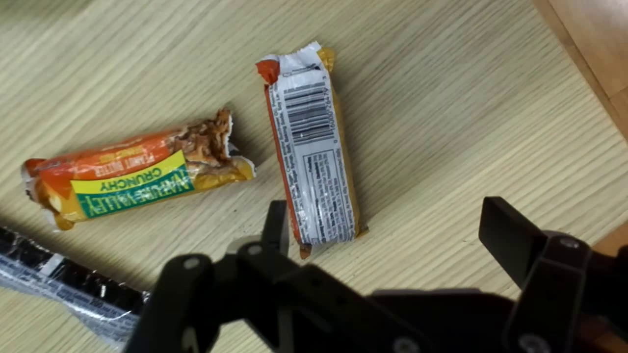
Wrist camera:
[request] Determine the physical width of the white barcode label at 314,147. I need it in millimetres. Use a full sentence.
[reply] Edge to edge, the white barcode label at 314,147 spans 34 mm.
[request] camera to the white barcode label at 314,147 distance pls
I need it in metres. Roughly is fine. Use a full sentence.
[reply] From the lens, the white barcode label at 314,147 is about 0.20 m away.
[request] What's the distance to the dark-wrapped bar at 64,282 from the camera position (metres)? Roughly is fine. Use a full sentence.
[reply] Measured from the camera, the dark-wrapped bar at 64,282 is 0.22 m away.
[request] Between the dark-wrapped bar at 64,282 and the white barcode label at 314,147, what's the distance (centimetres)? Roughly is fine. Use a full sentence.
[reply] distance from the dark-wrapped bar at 64,282 to the white barcode label at 314,147 is roughly 17 cm
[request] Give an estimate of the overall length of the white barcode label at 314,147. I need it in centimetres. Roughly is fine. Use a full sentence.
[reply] In the real world, the longest dimension of the white barcode label at 314,147 is about 10 cm.
